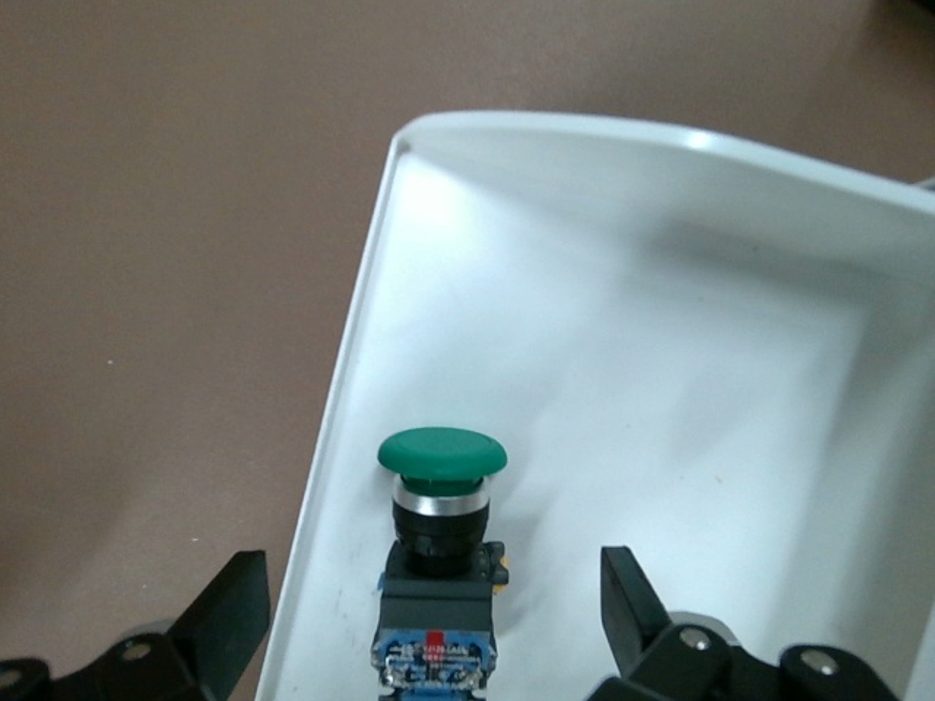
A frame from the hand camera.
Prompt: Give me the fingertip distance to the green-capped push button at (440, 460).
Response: About 3.1 cm

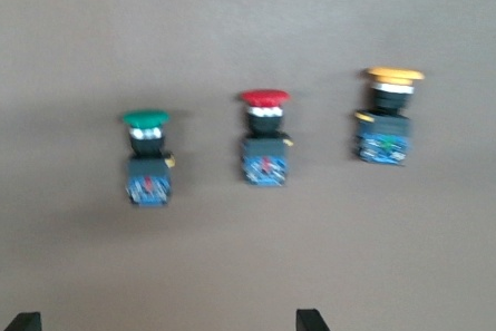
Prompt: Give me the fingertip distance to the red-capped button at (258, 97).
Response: About 22.2 cm

